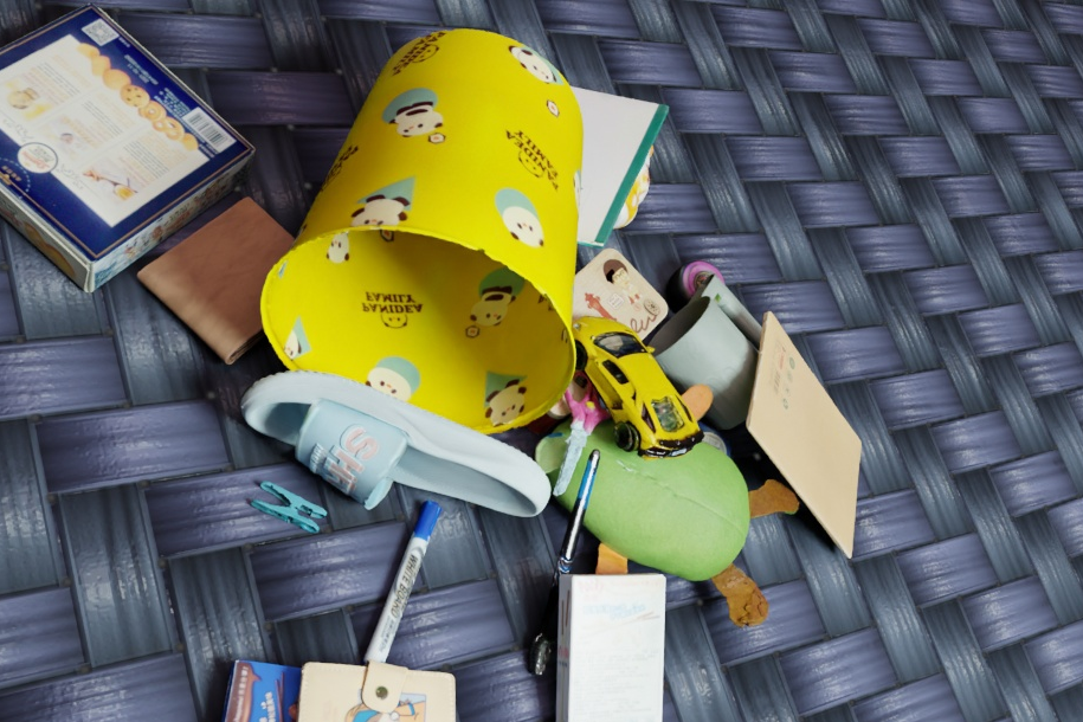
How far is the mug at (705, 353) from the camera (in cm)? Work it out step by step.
Edges: (660, 326), (745, 420)
Actual span ≈ 12.2 cm
Span in the image = √((745 - 660)² + (420 - 326)²) = 127 px
Focal length ≈ 1090 px
Depth = focal length · actual span / span in the image = 1090 · 12.2 / 127 = 104.7 cm
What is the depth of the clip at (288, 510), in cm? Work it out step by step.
Edges: (258, 483), (326, 517)
Actual span ≈ 5.8 cm
Span in the image = √((326 - 258)² + (517 - 483)²) = 76 px
Depth = focal length · actual span / span in the image = 1090 · 5.8 / 76 = 83.2 cm
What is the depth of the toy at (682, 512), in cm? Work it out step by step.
Edges: (561, 427), (790, 512)
Actual span ≈ 21.3 cm
Span in the image = √((790 - 561)² + (512 - 427)²) = 244 px
Depth = focal length · actual span / span in the image = 1090 · 21.3 / 244 = 95.2 cm
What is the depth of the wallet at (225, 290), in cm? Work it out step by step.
Edges: (278, 223), (184, 323)
Actual span ≈ 11.0 cm
Span in the image = √((278 - 184)² + (323 - 223)²) = 137 px
Depth = focal length · actual span / span in the image = 1090 · 11.0 / 137 = 87.5 cm
